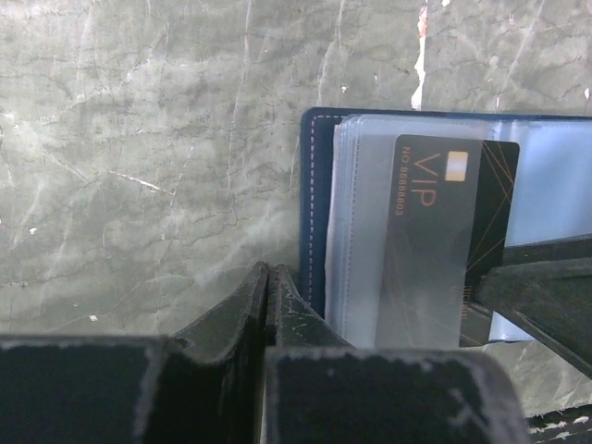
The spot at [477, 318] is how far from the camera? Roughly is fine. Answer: 16 centimeters
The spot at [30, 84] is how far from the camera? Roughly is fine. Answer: 12 centimeters
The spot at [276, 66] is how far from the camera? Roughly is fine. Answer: 14 centimeters
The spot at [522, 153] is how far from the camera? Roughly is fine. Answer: 16 centimeters
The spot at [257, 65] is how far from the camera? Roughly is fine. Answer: 14 centimeters
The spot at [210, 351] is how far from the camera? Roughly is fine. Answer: 7 centimeters
